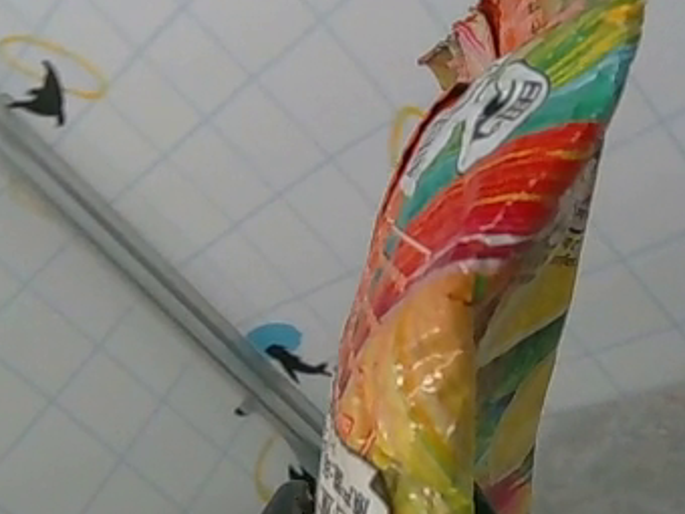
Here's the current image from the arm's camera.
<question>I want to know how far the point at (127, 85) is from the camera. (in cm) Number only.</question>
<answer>65.2</answer>
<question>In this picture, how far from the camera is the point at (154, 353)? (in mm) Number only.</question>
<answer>783</answer>
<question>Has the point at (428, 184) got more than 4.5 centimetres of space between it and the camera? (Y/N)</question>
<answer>Y.</answer>
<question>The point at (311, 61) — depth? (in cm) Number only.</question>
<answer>56.3</answer>
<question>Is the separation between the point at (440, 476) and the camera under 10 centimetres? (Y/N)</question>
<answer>Y.</answer>
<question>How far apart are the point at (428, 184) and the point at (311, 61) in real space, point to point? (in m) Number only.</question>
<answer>0.492</answer>
